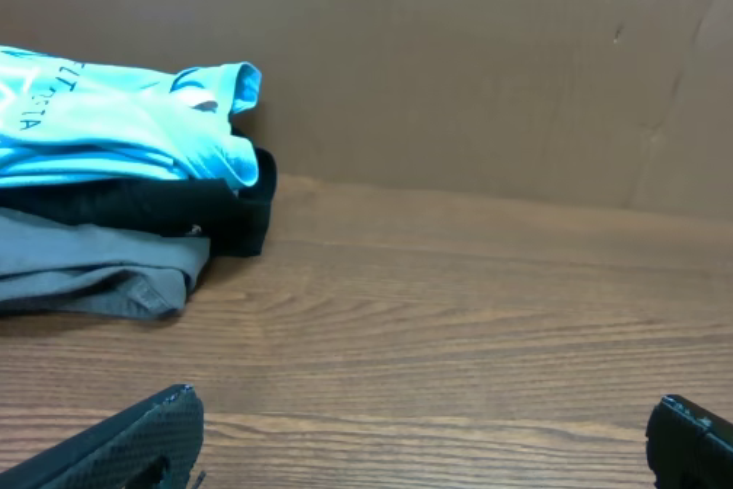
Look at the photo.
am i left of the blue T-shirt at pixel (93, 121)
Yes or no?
No
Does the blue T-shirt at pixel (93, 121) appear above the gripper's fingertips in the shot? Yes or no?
Yes
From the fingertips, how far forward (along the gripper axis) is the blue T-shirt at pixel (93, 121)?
277 mm
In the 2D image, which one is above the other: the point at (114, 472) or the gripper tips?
The gripper tips
